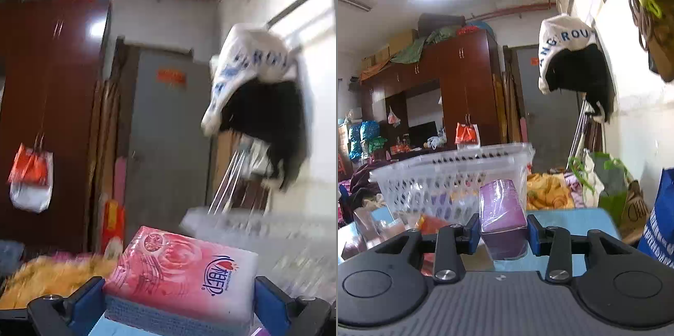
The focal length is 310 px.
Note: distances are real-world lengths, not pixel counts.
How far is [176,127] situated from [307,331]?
2.804 m

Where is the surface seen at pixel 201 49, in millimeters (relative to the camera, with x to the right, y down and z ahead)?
(335, -1243, 3067)

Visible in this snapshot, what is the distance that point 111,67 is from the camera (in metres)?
2.913

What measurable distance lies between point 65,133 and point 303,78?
5.720 feet

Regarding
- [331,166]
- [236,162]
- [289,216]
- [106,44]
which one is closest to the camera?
[289,216]

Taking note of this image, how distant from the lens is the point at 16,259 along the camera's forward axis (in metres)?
1.206

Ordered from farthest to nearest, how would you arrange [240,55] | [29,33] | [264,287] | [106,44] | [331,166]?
[106,44]
[29,33]
[240,55]
[331,166]
[264,287]

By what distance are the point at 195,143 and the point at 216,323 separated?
110.33 inches

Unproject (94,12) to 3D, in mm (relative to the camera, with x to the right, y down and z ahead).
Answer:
(-627, -1350, 2379)

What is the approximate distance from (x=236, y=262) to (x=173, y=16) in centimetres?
335.0

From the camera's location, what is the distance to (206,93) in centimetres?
290.3

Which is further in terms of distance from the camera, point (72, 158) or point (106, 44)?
point (106, 44)

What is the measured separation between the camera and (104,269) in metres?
1.193

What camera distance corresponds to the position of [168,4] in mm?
3037

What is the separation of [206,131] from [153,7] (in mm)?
2236

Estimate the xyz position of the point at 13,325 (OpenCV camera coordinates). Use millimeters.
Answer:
(-50, 48, 80)

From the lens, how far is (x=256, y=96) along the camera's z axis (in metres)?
1.420

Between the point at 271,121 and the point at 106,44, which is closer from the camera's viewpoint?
the point at 271,121

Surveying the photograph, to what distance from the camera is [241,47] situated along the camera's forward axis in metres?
1.403

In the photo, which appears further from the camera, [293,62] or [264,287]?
[293,62]

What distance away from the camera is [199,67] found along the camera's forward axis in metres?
2.874

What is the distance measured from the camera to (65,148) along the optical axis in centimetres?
234.6

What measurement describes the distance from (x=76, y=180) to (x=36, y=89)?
31.95 inches
